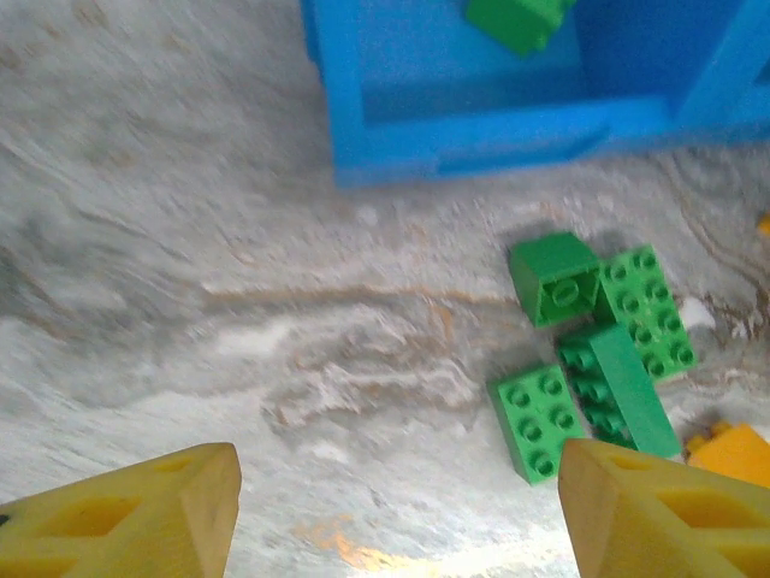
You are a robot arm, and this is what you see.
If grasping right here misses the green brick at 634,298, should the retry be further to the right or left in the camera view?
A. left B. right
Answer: B. right
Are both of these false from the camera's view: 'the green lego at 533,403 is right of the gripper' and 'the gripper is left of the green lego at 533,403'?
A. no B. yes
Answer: A. no
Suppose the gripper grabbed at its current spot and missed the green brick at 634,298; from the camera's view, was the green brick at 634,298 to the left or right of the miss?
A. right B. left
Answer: A. right
